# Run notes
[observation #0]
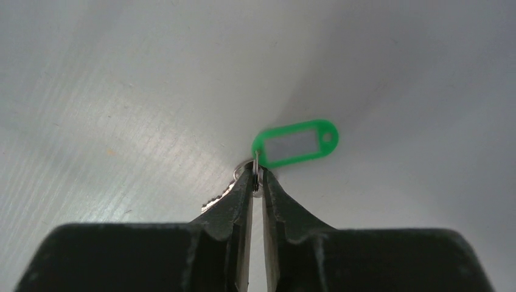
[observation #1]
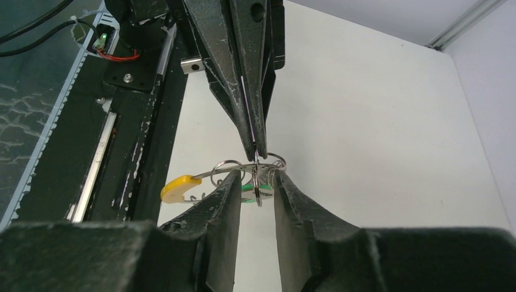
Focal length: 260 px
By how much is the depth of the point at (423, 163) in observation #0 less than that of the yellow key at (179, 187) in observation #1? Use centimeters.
4.2

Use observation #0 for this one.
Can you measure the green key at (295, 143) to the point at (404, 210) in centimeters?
8.7

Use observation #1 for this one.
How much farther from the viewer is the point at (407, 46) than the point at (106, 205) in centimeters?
36.7

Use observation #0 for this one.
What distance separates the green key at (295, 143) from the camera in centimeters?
14.7

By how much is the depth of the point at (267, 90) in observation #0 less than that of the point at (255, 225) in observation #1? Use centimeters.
25.3

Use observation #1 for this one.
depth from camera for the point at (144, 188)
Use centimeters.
36.5

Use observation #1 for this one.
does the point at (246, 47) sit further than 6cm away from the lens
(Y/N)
Y

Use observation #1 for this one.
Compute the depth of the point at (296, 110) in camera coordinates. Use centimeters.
49.8

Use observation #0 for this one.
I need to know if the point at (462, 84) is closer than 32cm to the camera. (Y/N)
Y

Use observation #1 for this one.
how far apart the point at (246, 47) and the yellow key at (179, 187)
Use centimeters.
11.3

